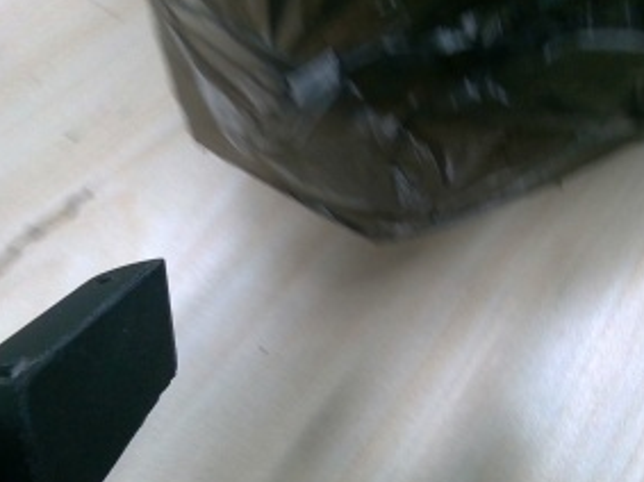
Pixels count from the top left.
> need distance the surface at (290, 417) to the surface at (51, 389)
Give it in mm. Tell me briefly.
85mm or so.
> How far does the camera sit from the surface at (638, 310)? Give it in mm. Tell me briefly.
141mm, roughly.
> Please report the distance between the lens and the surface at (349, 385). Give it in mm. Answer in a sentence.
Its depth is about 138mm.
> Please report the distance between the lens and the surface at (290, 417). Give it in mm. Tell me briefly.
About 135mm.
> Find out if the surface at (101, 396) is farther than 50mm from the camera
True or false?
true
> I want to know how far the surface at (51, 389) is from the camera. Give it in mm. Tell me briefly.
59mm, roughly.
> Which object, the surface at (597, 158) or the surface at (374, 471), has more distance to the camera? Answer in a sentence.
I think the surface at (597, 158).
